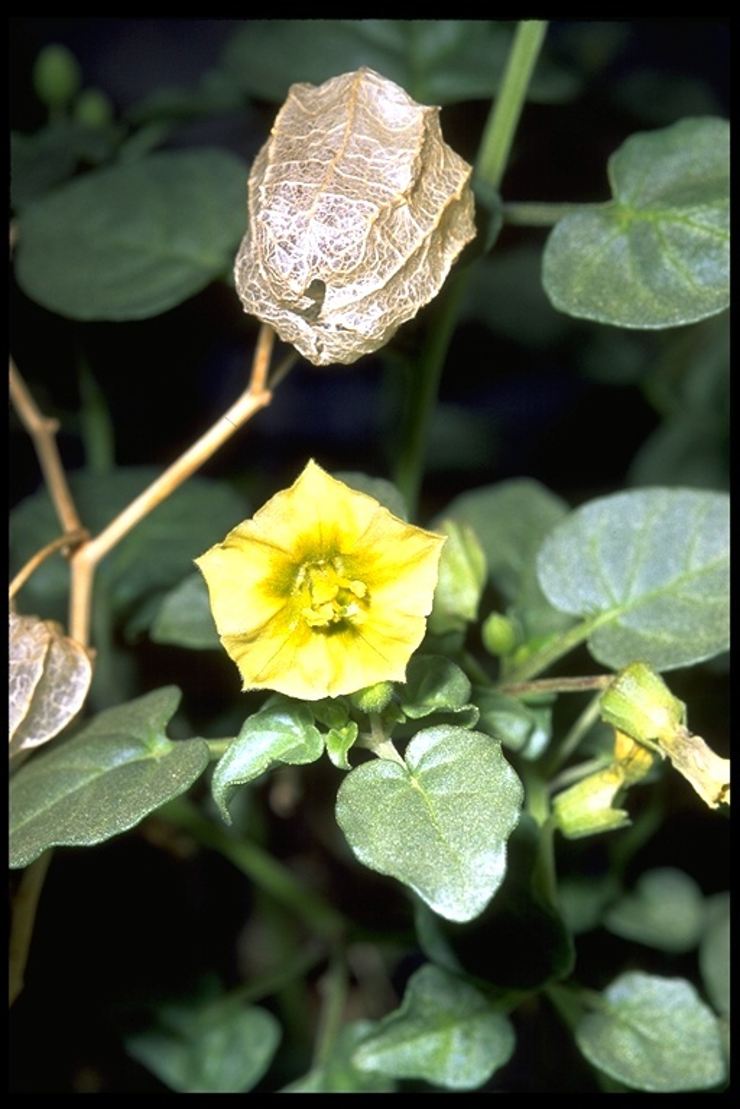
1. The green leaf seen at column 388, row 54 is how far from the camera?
around 24.5 centimetres
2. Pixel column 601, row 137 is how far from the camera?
around 26.7 centimetres
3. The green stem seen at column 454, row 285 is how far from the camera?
around 20.2 centimetres
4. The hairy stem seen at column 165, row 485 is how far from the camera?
around 18.8 centimetres
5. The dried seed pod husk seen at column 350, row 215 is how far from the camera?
around 17.4 centimetres
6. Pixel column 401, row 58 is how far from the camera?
around 24.5 centimetres
